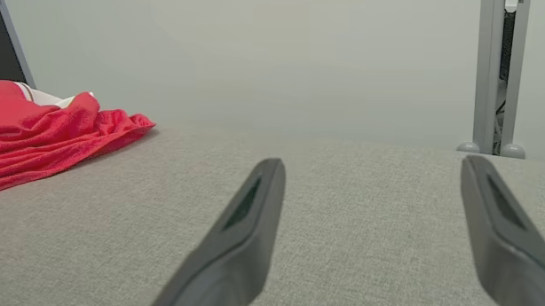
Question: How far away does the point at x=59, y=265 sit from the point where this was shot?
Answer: Maybe 0.323 metres.

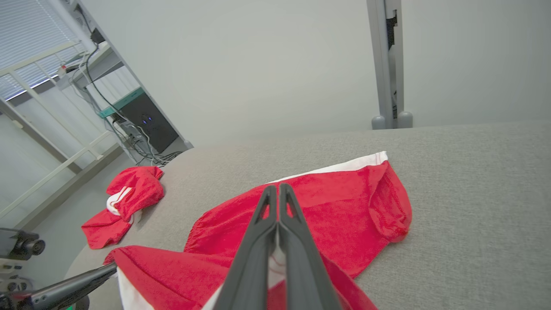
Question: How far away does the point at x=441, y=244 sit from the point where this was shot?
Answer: Maybe 0.201 metres.

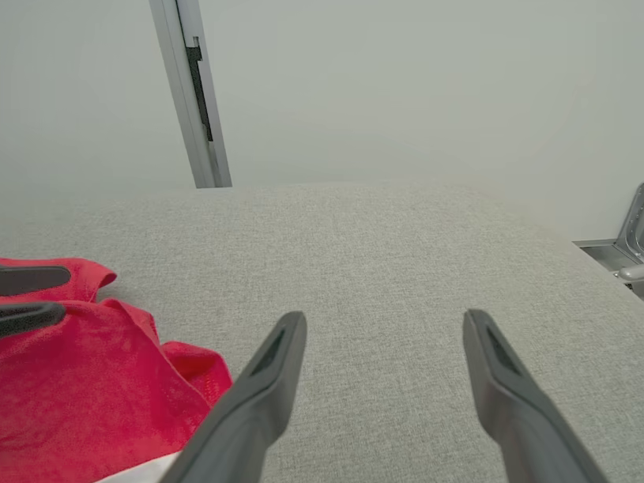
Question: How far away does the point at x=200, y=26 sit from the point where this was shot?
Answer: Maybe 0.543 metres.

